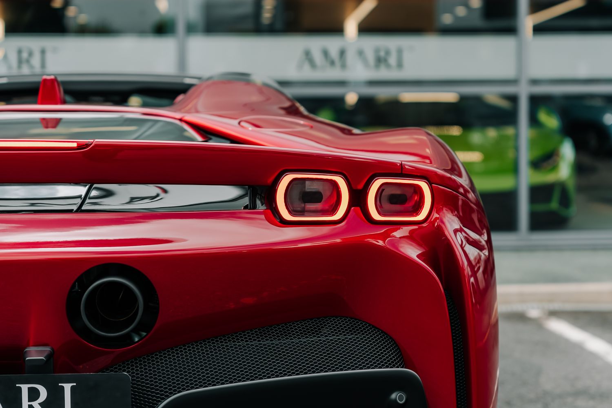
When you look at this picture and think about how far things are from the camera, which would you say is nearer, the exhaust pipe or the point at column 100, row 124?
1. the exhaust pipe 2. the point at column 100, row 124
1. the exhaust pipe

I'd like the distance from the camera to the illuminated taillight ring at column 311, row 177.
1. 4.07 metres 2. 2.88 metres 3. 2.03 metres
3. 2.03 metres

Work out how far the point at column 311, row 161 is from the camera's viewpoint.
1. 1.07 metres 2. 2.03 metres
2. 2.03 metres

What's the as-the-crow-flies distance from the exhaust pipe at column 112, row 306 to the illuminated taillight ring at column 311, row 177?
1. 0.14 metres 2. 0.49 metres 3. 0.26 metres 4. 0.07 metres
2. 0.49 metres

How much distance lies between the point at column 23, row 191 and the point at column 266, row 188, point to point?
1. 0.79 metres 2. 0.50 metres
2. 0.50 metres

